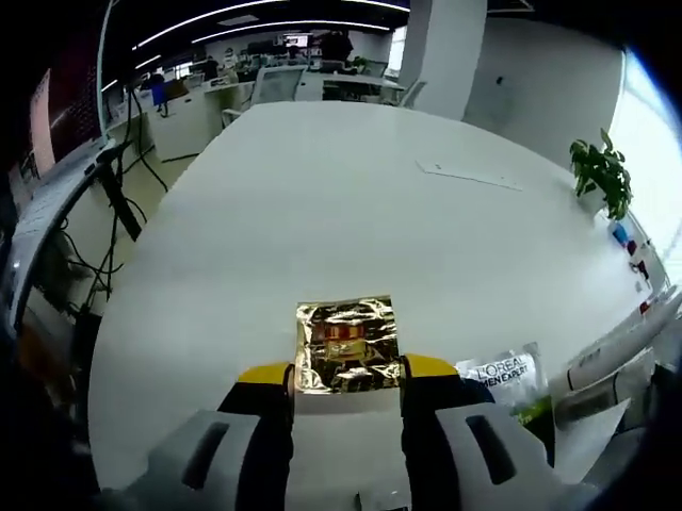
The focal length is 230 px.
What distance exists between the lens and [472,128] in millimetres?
777

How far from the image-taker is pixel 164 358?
0.133m

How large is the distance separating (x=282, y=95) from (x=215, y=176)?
1429 millimetres

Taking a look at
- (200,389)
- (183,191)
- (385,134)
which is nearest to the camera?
(200,389)

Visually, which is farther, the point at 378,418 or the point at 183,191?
the point at 183,191

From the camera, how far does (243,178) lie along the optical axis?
1.025 feet

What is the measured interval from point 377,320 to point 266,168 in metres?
0.310

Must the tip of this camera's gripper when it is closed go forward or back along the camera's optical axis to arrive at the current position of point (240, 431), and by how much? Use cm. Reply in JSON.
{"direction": "back", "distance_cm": 7.7}

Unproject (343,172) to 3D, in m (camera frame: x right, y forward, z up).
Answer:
(-0.003, 0.335, 0.128)

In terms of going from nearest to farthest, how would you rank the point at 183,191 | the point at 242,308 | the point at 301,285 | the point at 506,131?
1. the point at 242,308
2. the point at 301,285
3. the point at 183,191
4. the point at 506,131

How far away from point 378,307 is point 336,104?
2.695 feet

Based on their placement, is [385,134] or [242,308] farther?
[385,134]

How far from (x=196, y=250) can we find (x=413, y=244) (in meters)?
0.245

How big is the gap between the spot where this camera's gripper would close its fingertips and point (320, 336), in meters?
0.012

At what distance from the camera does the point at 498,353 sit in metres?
0.161

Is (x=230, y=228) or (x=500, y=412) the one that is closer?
(x=500, y=412)

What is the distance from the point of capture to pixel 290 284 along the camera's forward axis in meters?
0.198

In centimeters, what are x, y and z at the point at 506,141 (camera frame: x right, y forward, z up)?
(79.5, 79.2, 56.2)

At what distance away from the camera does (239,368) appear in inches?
5.61

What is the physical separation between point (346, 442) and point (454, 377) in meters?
0.100

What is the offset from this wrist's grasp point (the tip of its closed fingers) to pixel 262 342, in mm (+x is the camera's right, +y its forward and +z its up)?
(-63, 36, -18)

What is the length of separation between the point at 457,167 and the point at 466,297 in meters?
0.331

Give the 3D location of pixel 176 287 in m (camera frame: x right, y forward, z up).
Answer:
(-0.171, 0.180, -0.033)

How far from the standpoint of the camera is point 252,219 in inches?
9.85

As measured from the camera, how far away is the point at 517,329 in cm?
17.7

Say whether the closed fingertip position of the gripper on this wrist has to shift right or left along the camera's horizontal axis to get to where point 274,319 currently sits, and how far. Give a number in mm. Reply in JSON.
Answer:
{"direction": "left", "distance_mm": 56}

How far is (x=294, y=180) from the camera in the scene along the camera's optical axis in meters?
0.312
